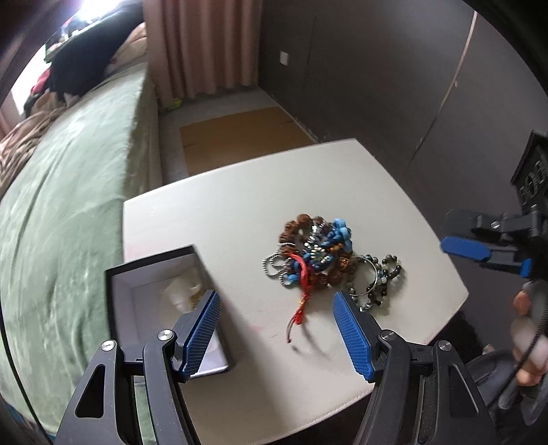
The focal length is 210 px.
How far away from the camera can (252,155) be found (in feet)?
3.18

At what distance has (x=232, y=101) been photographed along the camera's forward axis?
1272mm

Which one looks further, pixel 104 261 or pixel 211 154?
pixel 211 154

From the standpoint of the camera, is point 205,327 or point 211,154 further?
point 211,154

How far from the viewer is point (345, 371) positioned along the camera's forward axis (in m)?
0.18

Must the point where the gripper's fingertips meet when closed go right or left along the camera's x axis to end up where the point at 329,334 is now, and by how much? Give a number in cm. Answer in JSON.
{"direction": "right", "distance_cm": 5.8}

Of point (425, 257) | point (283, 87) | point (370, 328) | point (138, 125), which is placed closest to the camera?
point (370, 328)

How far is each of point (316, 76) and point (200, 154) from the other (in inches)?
28.26

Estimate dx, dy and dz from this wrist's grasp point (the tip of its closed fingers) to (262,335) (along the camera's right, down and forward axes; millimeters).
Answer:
(-13, 65, 70)

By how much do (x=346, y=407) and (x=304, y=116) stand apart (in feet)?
4.15

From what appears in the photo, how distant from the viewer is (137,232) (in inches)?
9.66

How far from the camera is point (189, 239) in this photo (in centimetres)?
24.8

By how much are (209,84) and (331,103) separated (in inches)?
36.73

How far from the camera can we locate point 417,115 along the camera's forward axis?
47.0 cm

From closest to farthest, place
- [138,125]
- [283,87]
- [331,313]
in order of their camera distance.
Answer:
[331,313]
[138,125]
[283,87]

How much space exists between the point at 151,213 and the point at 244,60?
1.52 m

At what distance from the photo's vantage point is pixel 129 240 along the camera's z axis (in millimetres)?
238

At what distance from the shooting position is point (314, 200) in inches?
11.39

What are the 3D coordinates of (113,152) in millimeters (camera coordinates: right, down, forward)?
(-364, -192, 340)

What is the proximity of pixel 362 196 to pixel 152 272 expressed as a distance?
0.30 metres

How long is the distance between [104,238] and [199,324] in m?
0.27

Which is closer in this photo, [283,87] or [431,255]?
[431,255]

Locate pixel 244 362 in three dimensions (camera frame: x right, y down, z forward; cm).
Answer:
(-3.2, 12.6, 18.4)

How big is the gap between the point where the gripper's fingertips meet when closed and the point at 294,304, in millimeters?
99

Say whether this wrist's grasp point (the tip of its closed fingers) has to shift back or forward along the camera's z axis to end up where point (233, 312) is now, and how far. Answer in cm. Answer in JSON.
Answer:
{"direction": "forward", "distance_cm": 8.0}

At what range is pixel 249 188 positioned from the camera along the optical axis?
292mm

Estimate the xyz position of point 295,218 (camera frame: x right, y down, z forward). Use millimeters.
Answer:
(26, -26, 273)
